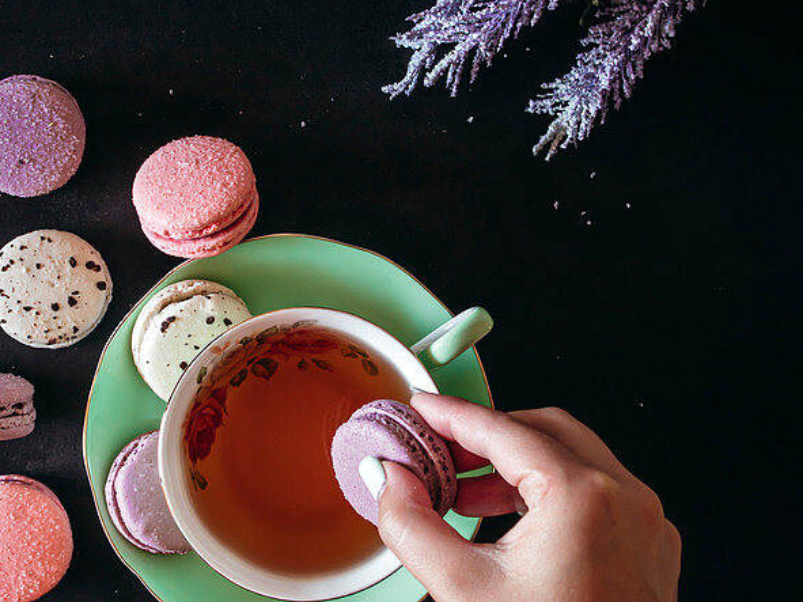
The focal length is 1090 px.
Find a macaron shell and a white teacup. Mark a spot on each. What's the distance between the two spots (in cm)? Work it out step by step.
Macaron shell: at (143, 499), depth ≈ 37.5 cm
White teacup: at (219, 370), depth ≈ 35.3 cm
Difference in the image plane ≈ 5.4 cm
Depth difference = 37.5 - 35.3 = 2.2 cm
Distance = √(difference in the image plane² + depth difference²) = √(5.4² + 2.2²) = 5.8 cm
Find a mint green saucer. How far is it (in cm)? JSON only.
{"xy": [144, 409], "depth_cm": 38.5}
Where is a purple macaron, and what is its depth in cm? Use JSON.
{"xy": [396, 446], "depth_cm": 30.7}
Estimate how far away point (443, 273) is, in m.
0.42
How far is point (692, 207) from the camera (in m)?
0.42
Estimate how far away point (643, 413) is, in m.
0.42
